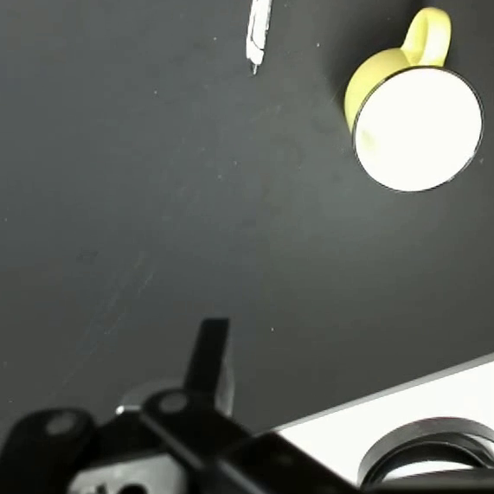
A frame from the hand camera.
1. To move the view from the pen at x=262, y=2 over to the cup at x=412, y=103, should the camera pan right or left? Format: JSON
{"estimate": "right"}
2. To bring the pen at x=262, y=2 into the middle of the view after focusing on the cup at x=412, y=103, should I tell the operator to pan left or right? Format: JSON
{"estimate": "left"}
